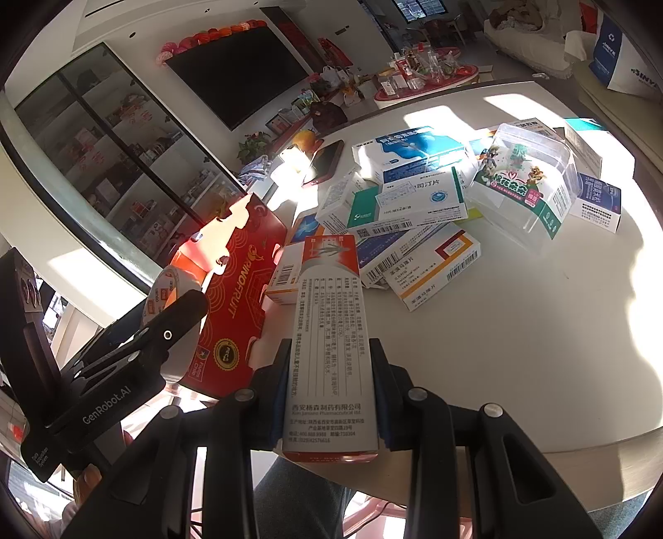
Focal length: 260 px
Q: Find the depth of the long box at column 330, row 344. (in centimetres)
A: 10.5 cm.
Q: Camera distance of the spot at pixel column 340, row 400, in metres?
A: 0.086 m.
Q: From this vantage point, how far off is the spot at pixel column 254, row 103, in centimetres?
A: 209.5 cm.
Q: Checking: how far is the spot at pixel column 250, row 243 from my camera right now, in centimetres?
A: 32.9 cm.
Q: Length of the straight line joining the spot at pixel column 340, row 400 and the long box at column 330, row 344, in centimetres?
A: 2.6 cm.
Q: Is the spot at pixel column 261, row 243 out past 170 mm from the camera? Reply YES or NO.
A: YES.
